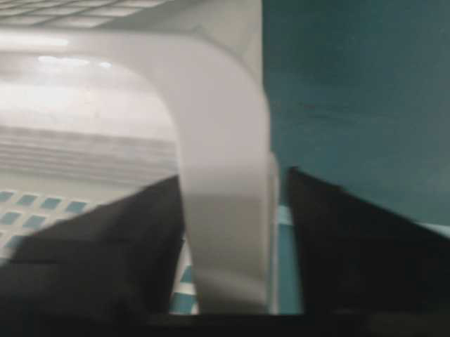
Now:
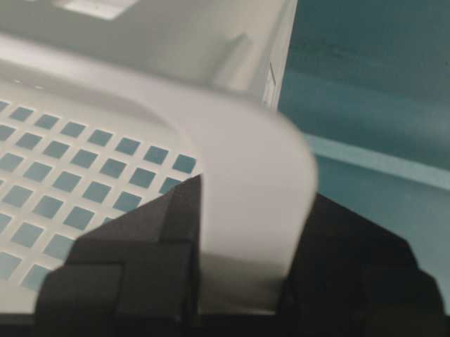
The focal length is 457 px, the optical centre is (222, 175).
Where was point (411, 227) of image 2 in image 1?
out of view
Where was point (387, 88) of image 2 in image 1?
[411, 145]
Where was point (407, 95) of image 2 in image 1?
[438, 149]
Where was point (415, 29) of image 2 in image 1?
[432, 72]
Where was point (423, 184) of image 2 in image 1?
out of view
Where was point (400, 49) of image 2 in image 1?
[417, 98]
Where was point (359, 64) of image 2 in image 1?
[370, 124]
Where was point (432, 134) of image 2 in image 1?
out of view
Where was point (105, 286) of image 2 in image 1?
moved
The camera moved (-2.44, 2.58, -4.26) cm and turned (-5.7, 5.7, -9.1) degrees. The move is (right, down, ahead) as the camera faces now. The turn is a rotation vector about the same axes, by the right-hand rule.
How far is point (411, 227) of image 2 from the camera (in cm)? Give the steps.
In image 1: out of view, so can't triangulate
Depth by eye ≈ 30.3 cm
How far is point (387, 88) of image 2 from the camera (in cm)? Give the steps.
In image 1: (411, 145)
Lens distortion: small
Corrected for the turn = (411, 145) rotated by (5.7, -5.7, 9.1) degrees = (367, 127)
Parallax in y = 127 − 88 = 39 px
Pixels from centre = 127 − 175 = -48 px
Depth = (focal length × move down − pixels from centre × move ahead) / parallax = (457 × 2.58 − (-48) × (-4.26)) / 39 = (1179.06 − 204.48) / 39 = 974.58 / 39 = 25.0 cm
